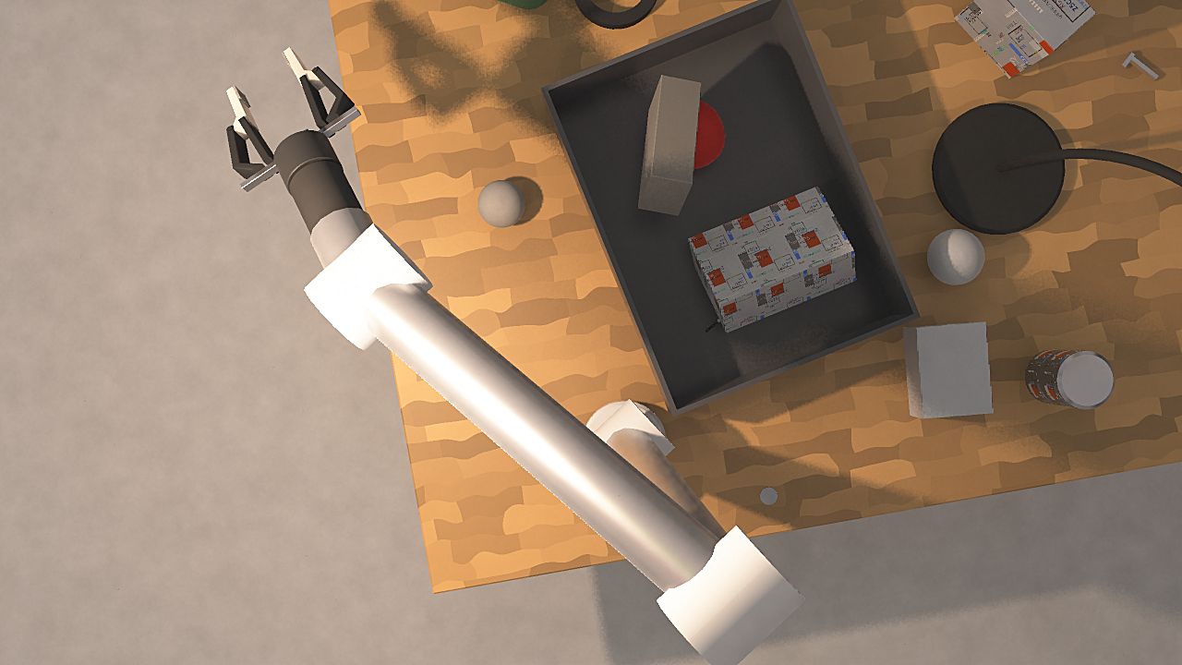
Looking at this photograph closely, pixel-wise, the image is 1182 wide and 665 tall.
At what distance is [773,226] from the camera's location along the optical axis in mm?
1577

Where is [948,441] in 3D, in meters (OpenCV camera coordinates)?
(0.435, 0.132, 1.650)

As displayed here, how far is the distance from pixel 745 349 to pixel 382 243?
24.15 inches

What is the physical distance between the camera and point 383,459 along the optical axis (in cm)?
225.5

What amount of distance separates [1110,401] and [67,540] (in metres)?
1.640

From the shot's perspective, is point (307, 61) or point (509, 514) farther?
point (307, 61)

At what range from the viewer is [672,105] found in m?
1.486

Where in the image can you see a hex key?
(1139, 66)

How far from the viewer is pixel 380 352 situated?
2255 millimetres

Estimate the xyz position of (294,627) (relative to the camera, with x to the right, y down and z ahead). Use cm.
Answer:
(-49.3, 49.0, 225.5)

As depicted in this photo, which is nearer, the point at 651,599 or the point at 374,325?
the point at 374,325

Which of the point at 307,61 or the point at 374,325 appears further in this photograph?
the point at 307,61

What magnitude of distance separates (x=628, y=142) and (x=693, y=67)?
0.396 ft

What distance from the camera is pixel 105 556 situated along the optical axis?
2255 mm

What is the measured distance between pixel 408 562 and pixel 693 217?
90.8cm

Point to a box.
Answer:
[773,259]

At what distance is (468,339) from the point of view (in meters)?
1.135

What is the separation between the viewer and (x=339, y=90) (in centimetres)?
128.6

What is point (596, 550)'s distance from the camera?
1650 millimetres
